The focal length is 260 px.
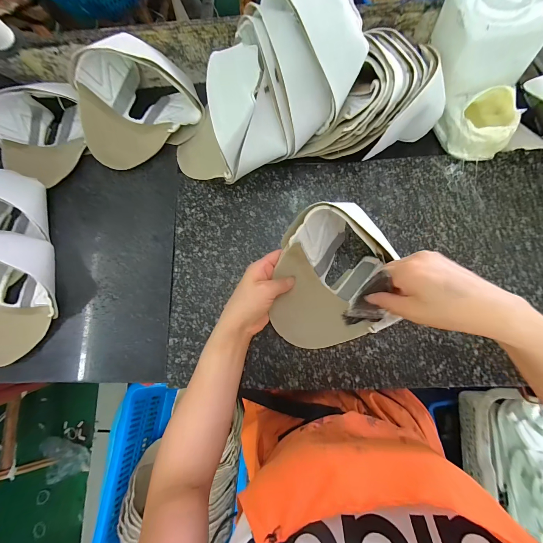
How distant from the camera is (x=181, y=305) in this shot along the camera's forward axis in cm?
40.4

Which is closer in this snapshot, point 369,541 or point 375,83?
point 369,541

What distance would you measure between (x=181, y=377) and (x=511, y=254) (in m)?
0.515

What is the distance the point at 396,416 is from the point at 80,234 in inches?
22.99

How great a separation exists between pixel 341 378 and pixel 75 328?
425mm

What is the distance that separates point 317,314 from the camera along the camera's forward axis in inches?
14.42

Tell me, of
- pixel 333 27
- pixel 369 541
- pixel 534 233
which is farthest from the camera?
pixel 534 233

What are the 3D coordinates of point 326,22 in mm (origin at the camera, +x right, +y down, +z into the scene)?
(64, -287, 297)

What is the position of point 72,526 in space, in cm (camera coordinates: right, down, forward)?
(-80.7, 103.4, 104.5)

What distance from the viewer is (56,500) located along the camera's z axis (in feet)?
3.469

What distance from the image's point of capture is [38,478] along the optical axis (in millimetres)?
1078

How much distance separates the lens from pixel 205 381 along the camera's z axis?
31.3 cm

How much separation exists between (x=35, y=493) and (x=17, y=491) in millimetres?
69

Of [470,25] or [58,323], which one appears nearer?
[470,25]

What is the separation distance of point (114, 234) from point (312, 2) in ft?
1.375

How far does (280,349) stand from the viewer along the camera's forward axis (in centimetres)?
37.9

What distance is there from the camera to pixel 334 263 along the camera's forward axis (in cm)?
39.6

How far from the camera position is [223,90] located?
0.338m

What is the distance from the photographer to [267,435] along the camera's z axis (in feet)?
1.369

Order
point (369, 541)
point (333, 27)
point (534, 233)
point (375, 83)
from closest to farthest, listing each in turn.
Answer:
1. point (369, 541)
2. point (333, 27)
3. point (375, 83)
4. point (534, 233)

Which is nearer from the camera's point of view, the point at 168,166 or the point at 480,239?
the point at 480,239

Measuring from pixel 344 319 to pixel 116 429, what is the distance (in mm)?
842

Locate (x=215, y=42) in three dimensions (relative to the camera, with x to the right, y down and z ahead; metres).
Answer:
(-0.091, -0.373, 0.420)
